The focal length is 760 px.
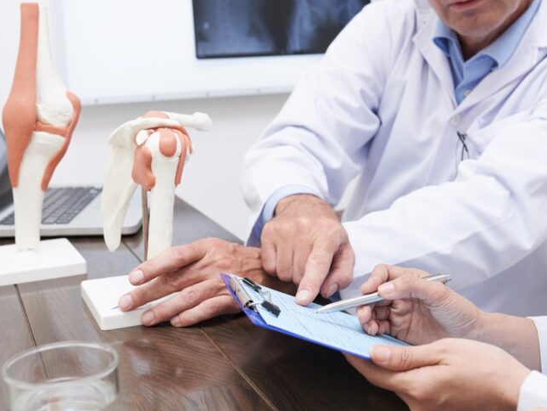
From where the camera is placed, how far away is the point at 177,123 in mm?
989

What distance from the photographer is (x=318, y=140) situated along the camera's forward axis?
1.58 meters

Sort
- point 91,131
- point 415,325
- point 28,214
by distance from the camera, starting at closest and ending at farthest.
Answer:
point 415,325 < point 28,214 < point 91,131

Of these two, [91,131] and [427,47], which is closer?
[427,47]

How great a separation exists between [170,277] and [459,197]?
52 cm

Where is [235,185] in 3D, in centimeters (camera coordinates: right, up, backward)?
(-13, 7, -272)

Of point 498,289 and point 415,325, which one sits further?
point 498,289

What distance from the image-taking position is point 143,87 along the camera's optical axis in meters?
2.49

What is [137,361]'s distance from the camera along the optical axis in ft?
2.78

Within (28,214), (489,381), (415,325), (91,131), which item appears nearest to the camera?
(489,381)

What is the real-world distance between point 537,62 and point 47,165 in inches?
37.4

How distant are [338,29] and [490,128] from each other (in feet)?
4.51

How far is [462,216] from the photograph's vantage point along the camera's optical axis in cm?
125

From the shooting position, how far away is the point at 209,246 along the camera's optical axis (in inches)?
42.0

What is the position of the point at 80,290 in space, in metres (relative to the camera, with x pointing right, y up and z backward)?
(-0.27, -0.12, -1.09)

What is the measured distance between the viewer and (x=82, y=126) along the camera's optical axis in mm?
2492

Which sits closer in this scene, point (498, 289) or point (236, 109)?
point (498, 289)

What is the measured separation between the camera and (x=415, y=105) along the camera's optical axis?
160 centimetres

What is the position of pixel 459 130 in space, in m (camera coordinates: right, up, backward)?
(0.38, 0.15, -1.54)

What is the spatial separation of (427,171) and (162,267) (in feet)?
2.54

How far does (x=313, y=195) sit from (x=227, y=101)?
1.39 metres

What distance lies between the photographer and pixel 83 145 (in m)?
2.50

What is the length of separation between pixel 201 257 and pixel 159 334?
5.9 inches
